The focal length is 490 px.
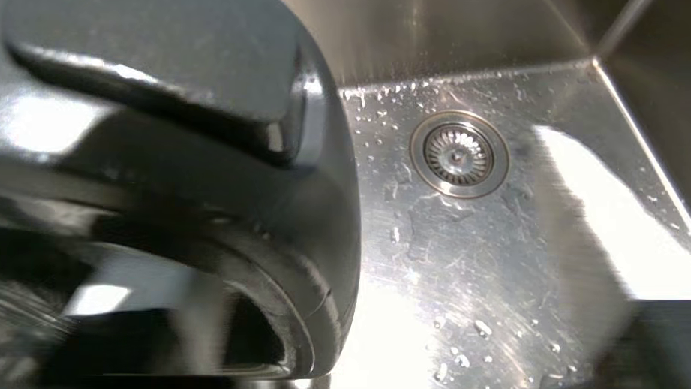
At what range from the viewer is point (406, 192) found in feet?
1.79

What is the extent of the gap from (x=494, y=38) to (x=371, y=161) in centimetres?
21.3

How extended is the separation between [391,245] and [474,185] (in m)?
0.12

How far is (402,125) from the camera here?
58.2 cm

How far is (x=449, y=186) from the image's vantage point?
0.55 meters

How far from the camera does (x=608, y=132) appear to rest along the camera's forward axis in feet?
1.97

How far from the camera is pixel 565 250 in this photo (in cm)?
53.3

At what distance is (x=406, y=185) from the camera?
55.1cm

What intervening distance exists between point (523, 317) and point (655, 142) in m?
0.29

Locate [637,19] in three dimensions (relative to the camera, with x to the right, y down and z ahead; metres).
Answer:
(0.355, -0.213, 0.579)

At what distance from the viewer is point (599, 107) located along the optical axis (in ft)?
2.02

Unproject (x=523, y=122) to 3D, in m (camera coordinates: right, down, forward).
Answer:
(0.220, -0.090, 0.598)

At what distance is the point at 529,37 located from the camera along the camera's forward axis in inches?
23.14

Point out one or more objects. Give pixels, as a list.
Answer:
- kettle [88, 119]

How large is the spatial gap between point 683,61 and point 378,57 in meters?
0.34
